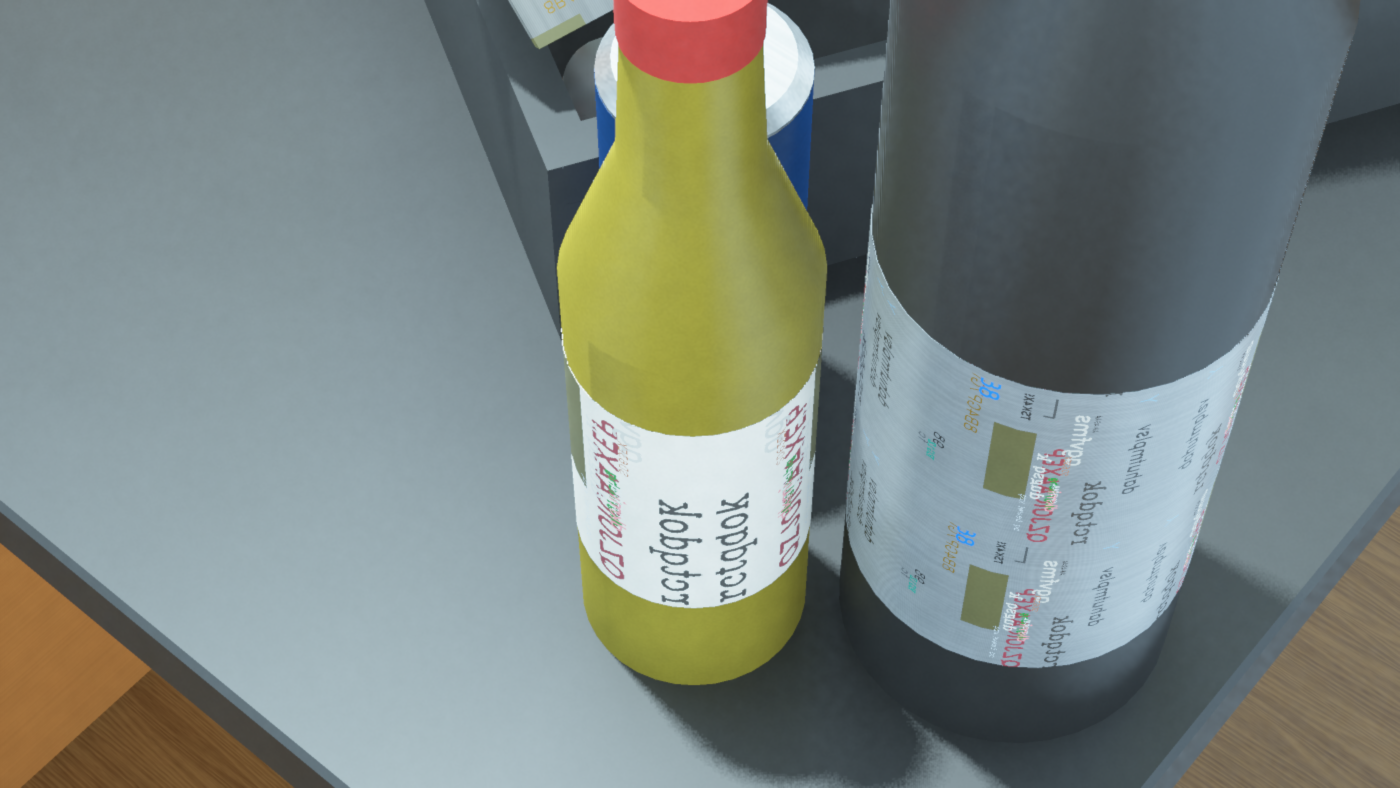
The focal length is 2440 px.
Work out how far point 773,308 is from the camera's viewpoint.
It's about 52.1 centimeters away.
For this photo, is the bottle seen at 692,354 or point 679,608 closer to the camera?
I'd say the bottle seen at 692,354.
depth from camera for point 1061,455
51.9 centimeters.
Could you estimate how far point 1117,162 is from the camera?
Depth: 44.1 centimeters.
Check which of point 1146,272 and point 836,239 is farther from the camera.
Point 836,239 is the farther one.
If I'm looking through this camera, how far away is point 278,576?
It's roughly 65.6 centimeters from the lens.
